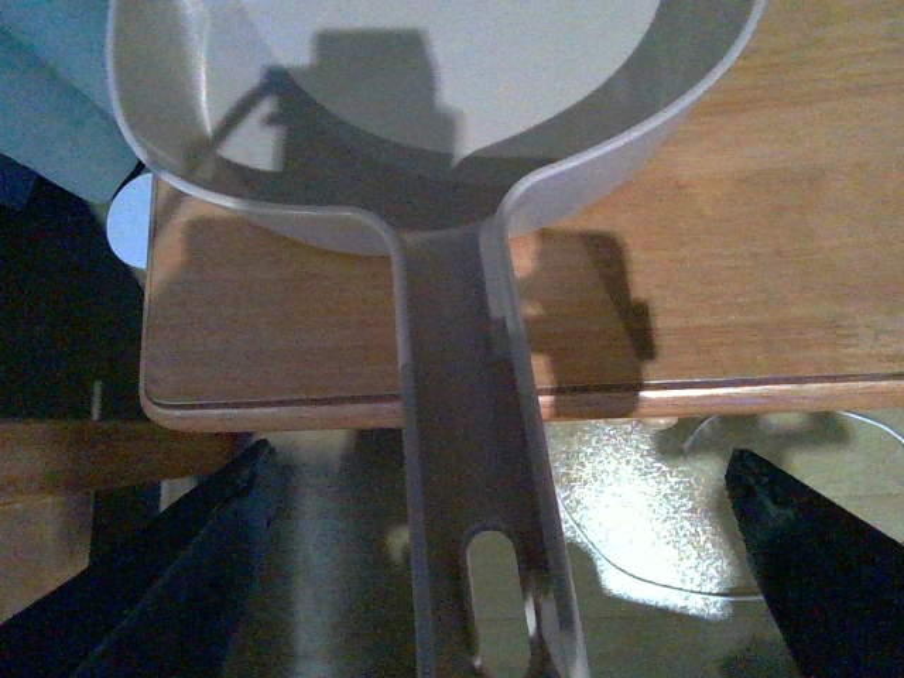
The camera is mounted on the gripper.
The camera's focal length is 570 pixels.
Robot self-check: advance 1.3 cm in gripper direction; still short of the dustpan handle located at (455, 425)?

yes

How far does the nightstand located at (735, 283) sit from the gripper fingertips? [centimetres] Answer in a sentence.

The straight-line distance between the gripper tips and the nightstand located at (735, 283) is 14.0 cm.

